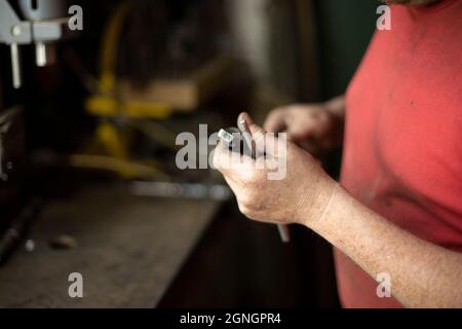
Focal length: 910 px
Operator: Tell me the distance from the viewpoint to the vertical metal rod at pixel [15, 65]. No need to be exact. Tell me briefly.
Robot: Depth: 1.3 metres.
